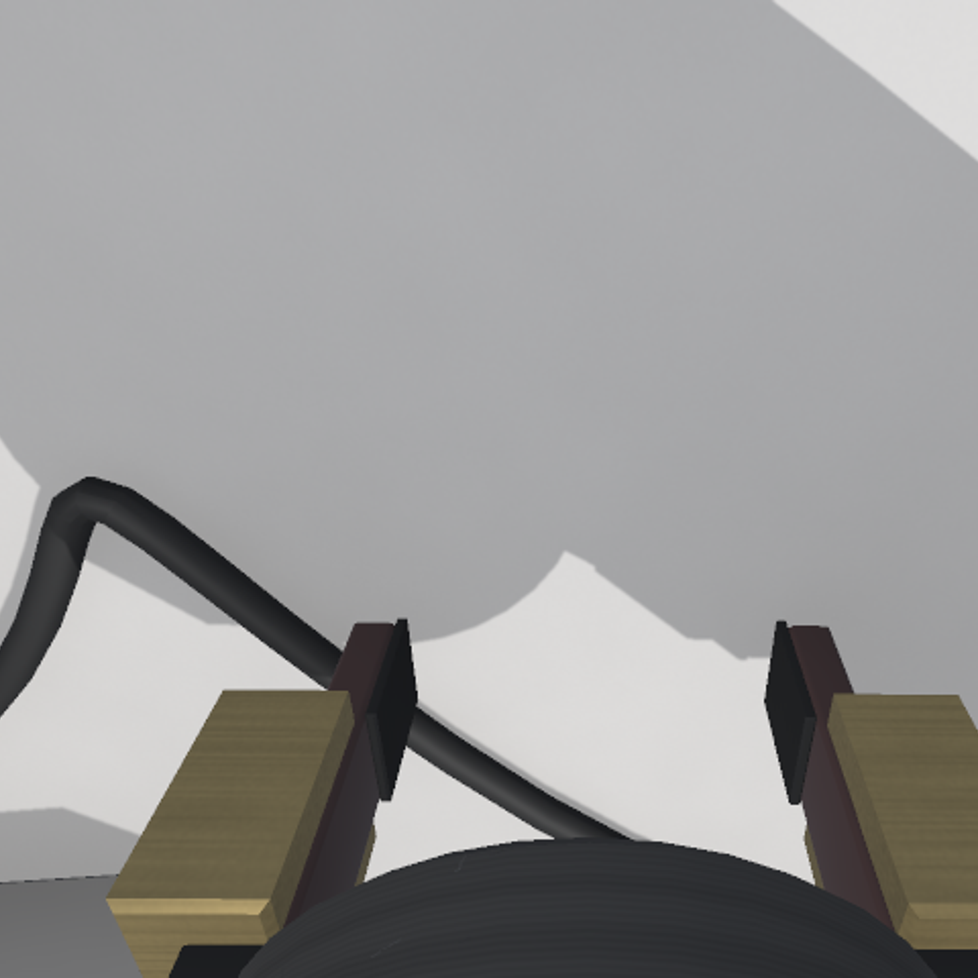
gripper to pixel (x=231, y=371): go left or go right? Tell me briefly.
Left!
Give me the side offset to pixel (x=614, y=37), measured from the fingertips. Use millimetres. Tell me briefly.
3 millimetres right, approximately.
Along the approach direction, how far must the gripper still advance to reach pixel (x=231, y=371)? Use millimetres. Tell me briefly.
8 millimetres in the pointing direction.
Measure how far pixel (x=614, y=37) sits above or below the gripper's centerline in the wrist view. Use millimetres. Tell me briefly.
Just 93 millimetres up.
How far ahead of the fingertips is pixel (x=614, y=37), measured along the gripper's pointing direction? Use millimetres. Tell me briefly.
6 millimetres in the pointing direction.
